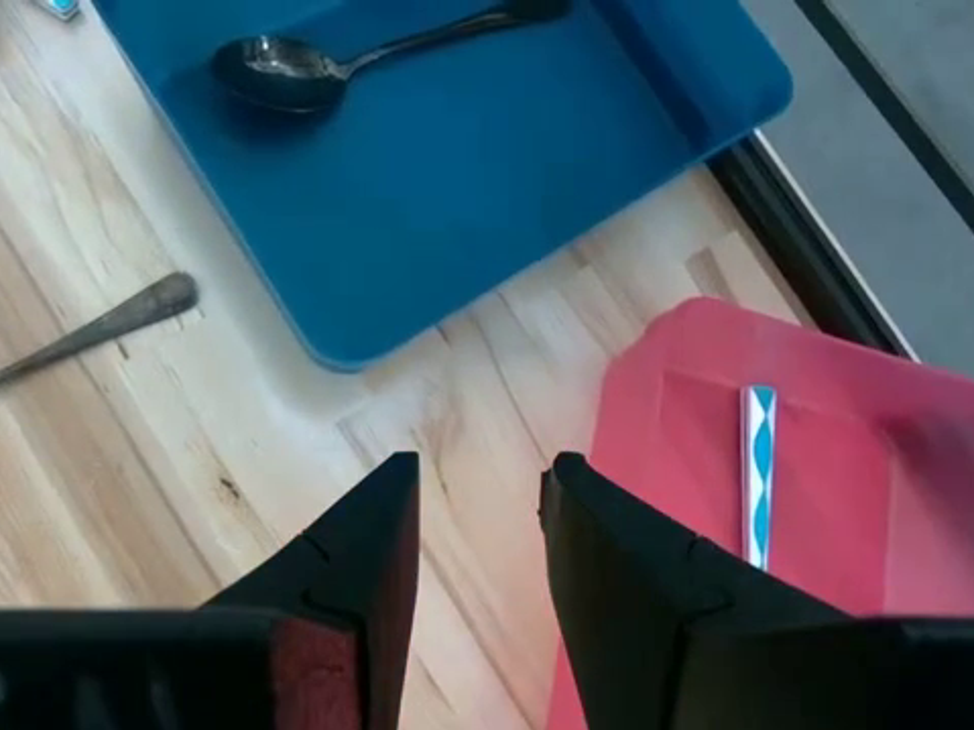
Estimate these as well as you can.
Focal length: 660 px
> Which of the teal-and-white handle at (757, 478) or the black spoon at (287, 78) survives longer if the picture is cropped downward from its top?
The teal-and-white handle.
> With x counting up from the image's left edge, would assigning the black spoon at (287, 78)'s x to the teal-and-white handle at (757, 478) by mistake give an x that is too large or too small?
Too small.
> Is it false or true that the teal-and-white handle at (757, 478) lies on the side of the black spoon at (287, 78) opposite the left?
True.
> Rejecting the object shown higher in the frame, which of the black spoon at (287, 78) or the teal-and-white handle at (757, 478) would be chosen?
The teal-and-white handle.
